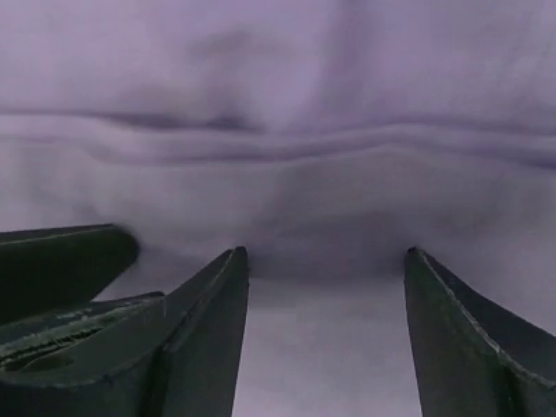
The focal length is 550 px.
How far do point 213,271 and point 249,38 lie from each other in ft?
0.191

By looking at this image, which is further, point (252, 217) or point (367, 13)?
point (252, 217)

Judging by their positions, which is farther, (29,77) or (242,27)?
(29,77)

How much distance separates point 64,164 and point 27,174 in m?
0.017

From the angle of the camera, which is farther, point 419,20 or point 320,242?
point 320,242

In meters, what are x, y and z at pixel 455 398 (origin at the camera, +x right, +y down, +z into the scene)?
(0.030, 0.032, 0.089)

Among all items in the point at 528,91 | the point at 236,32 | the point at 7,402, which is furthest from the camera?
the point at 236,32

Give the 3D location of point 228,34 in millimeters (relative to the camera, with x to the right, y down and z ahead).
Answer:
(-12, -44, 139)

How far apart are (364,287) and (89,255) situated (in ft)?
0.250

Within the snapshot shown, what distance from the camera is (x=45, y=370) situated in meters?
0.073

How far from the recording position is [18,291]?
0.148 metres

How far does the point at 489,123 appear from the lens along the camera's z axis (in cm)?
12.4

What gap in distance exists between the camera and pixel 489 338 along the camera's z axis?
3.28 inches

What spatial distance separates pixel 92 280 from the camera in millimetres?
160

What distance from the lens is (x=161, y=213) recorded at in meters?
0.157

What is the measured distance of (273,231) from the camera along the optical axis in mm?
150

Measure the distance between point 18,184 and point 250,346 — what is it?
9.0 cm

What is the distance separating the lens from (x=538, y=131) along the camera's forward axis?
12.0 centimetres

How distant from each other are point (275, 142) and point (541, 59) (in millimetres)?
66

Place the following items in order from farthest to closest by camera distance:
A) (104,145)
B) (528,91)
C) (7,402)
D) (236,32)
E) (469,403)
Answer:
(104,145) → (236,32) → (528,91) → (469,403) → (7,402)

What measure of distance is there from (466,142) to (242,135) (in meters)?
0.057

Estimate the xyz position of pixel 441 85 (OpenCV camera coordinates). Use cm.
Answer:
(3.8, -2.9, 12.5)

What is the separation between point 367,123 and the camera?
0.134 m
